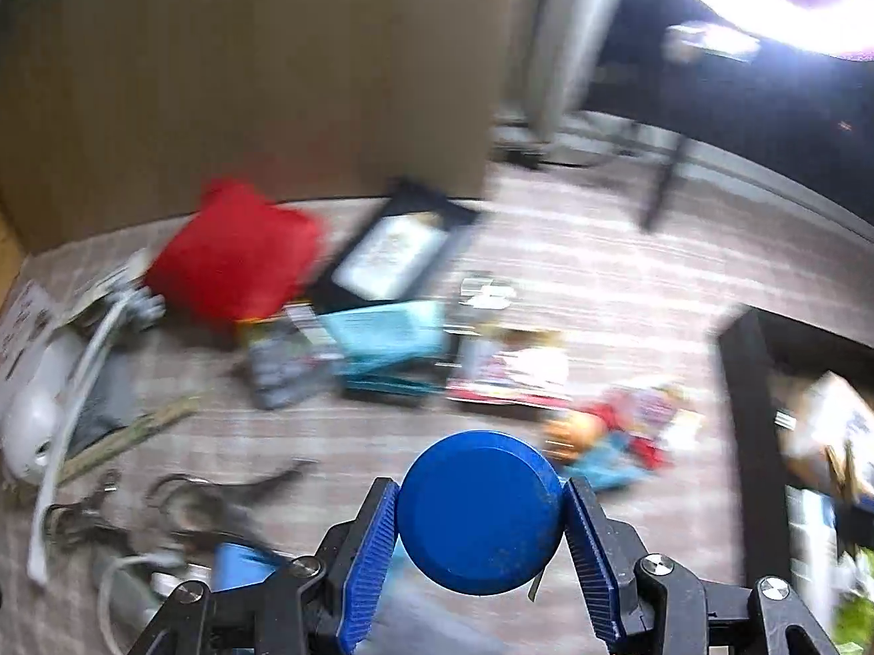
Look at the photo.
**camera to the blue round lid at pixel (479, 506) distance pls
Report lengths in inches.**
The depth is 4 inches.

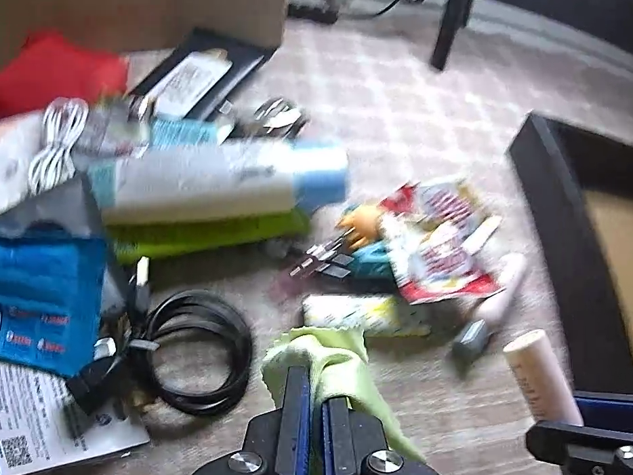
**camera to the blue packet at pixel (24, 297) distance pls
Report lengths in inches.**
The depth is 6 inches.

